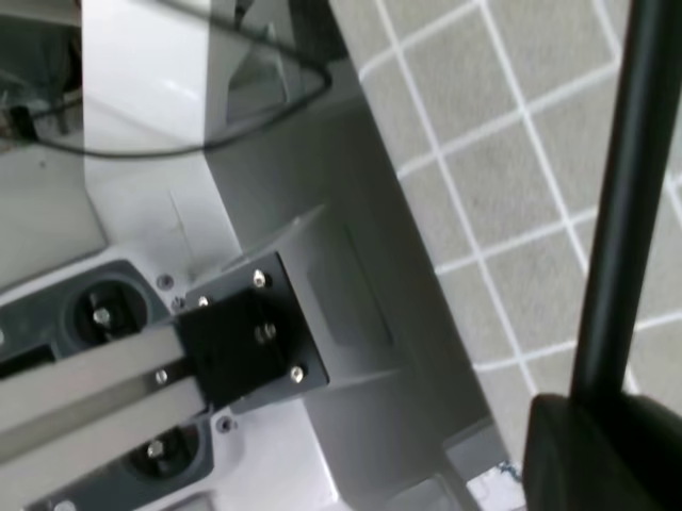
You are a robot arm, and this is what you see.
farthest of the surface at (340, 396) and the surface at (474, 282) ... the surface at (340, 396)
distance camera to the surface at (432, 69) ... 0.317 m
the surface at (523, 247) camera range ... 0.311 m
the surface at (400, 133) observed depth ... 0.331 m
line length the surface at (432, 69) to the surface at (544, 66) ... 0.053 m
measured depth of the surface at (544, 66) ... 0.293 m
